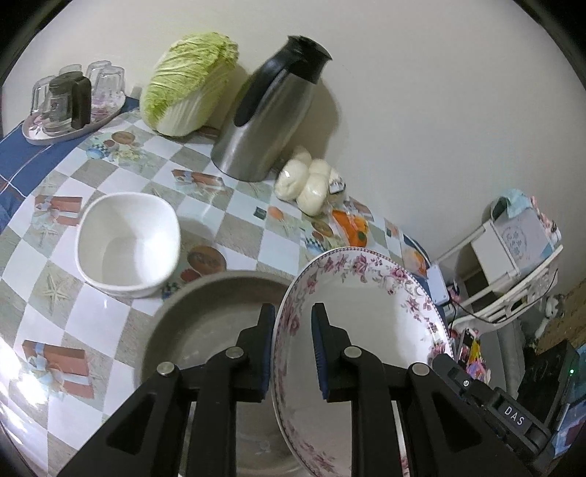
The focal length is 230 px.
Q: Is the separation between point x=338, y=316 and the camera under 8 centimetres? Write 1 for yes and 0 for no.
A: 0
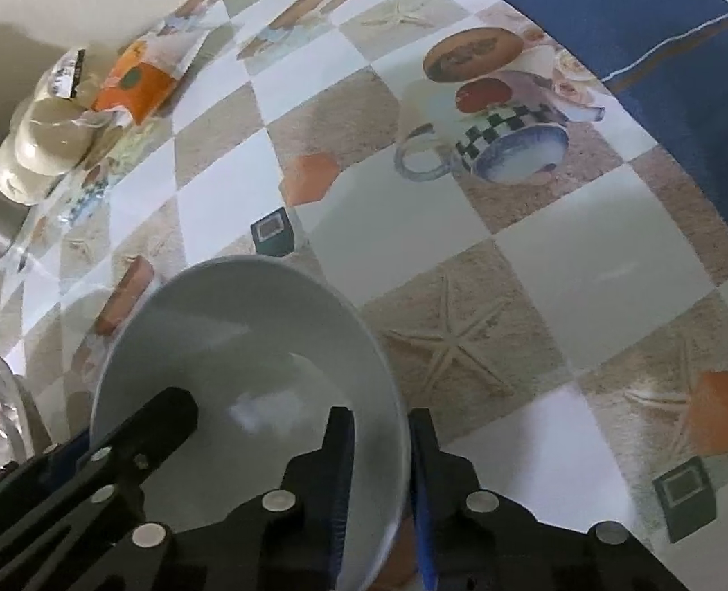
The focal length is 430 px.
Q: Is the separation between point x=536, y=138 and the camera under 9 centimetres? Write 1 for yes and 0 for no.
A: 0
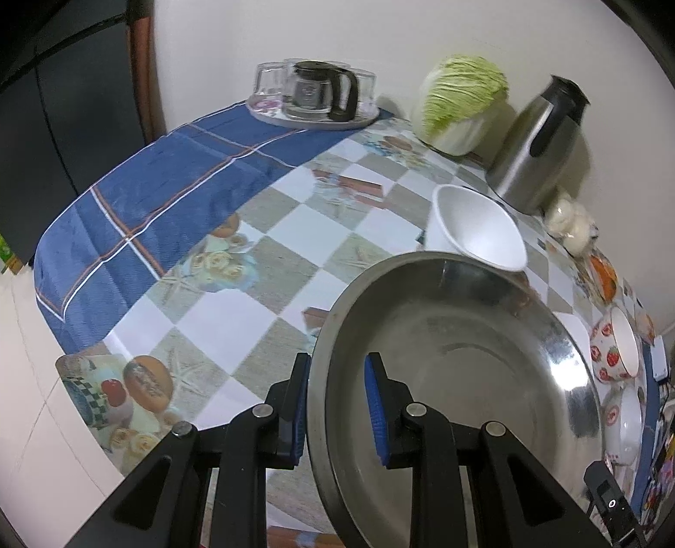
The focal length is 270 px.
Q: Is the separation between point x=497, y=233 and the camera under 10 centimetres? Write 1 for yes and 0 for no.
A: 0
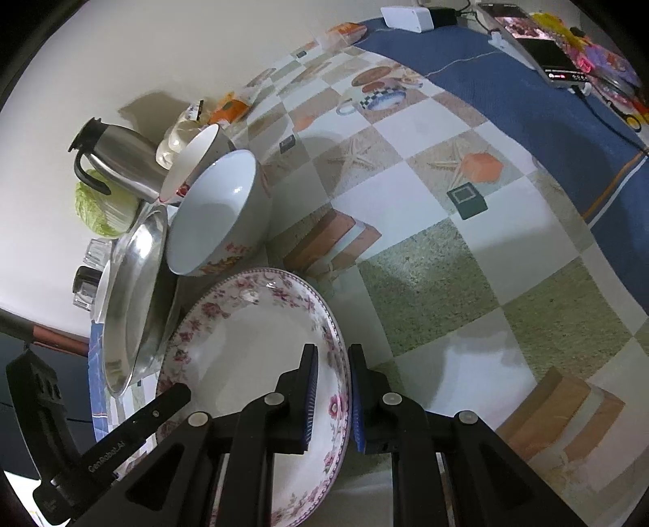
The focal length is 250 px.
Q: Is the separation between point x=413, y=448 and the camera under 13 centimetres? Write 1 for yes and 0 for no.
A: 1
